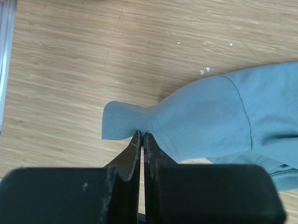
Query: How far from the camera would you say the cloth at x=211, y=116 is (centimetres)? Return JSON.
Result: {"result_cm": 27.0}
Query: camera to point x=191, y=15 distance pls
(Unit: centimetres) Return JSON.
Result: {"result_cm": 29.7}
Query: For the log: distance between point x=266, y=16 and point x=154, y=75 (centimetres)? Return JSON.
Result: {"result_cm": 19.2}
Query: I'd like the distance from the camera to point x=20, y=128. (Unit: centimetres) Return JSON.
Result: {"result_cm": 33.7}
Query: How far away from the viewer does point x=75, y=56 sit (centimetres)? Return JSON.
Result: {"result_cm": 31.7}
